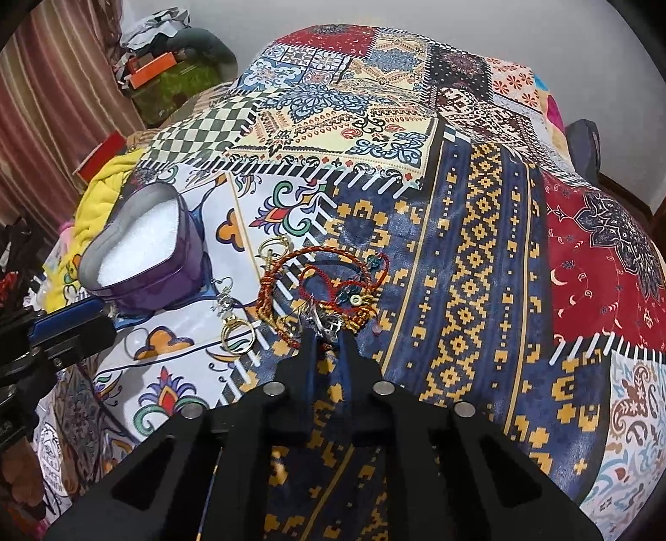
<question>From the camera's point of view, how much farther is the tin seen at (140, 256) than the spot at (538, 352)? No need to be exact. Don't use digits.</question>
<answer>four centimetres</answer>
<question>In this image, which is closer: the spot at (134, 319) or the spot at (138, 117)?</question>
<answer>the spot at (134, 319)</answer>
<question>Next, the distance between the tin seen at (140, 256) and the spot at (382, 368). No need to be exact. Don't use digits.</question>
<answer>sixteen centimetres</answer>
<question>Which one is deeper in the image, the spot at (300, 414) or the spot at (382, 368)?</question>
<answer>the spot at (382, 368)</answer>
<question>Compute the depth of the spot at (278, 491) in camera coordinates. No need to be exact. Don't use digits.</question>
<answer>eight centimetres</answer>
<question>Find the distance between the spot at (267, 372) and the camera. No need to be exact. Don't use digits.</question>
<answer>twelve centimetres</answer>
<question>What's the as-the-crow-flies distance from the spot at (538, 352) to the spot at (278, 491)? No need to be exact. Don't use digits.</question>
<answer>fourteen centimetres</answer>
